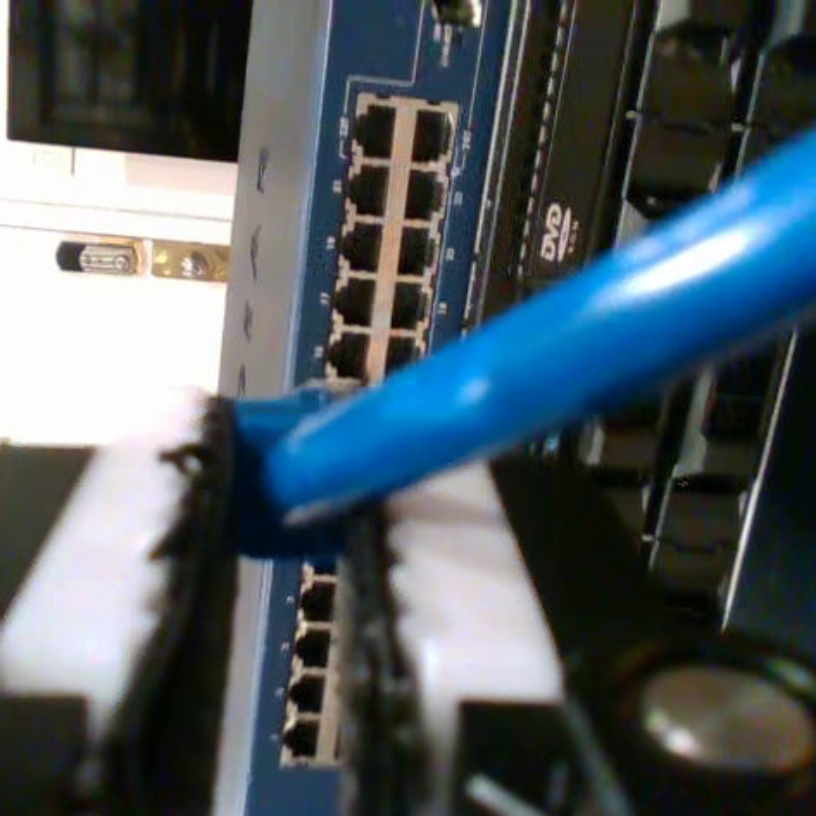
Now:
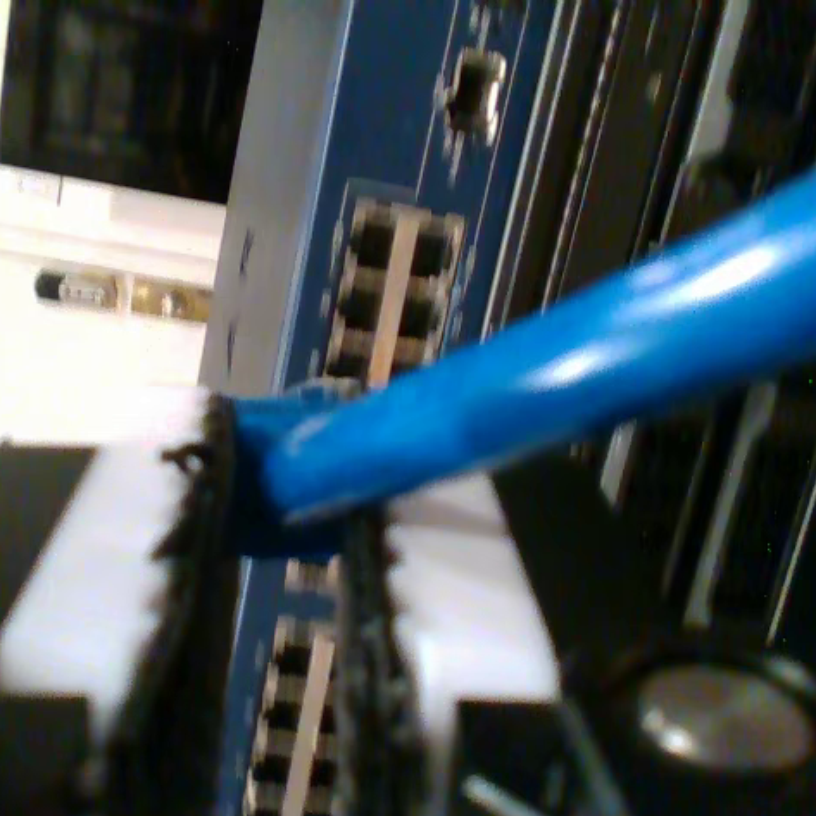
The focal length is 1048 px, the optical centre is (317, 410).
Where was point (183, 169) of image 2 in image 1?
[193, 131]
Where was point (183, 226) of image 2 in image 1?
[197, 186]
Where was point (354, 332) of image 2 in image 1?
[364, 217]
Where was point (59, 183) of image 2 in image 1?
[71, 154]
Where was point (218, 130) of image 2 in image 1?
[224, 88]
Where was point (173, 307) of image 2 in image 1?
[193, 269]
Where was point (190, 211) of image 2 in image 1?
[202, 170]
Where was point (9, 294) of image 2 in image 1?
[34, 267]
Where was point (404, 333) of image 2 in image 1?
[410, 216]
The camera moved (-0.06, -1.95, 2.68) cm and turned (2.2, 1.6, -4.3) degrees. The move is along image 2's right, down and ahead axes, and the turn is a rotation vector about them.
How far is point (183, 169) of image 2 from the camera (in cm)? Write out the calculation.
Same point in image 1: (193, 131)
Lens distortion: small
Corrected for the turn = (193, 131) rotated by (-2.2, -1.6, 4.3) degrees = (184, 163)
Disparity in y = 163 − 169 = -6 px, too small to triangulate
Estimated depth ≈ 268.3 cm
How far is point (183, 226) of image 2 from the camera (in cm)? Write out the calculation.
Same point in image 1: (197, 186)
Lens distortion: small
Corrected for the turn = (197, 186) rotated by (-2.2, -1.6, 4.3) degrees = (184, 218)
Disparity in y = 218 − 226 = -8 px, too small to triangulate
Estimated depth ≈ 288.4 cm
